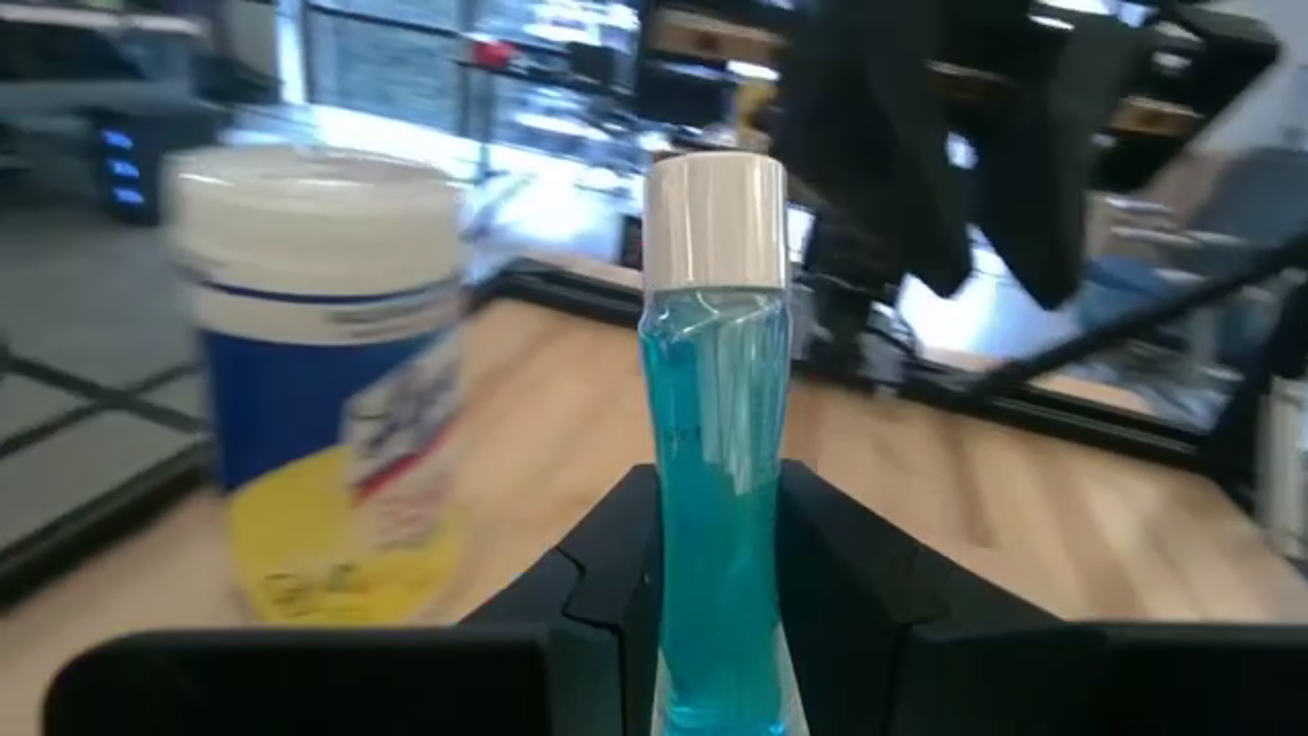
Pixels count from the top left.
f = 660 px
I need the width of the white cap located at (x=716, y=193). [mm]
=> 21 millimetres
Depth of the white cap located at (x=716, y=193) from the viewer?
Options: 94 millimetres | 184 millimetres
=> 94 millimetres
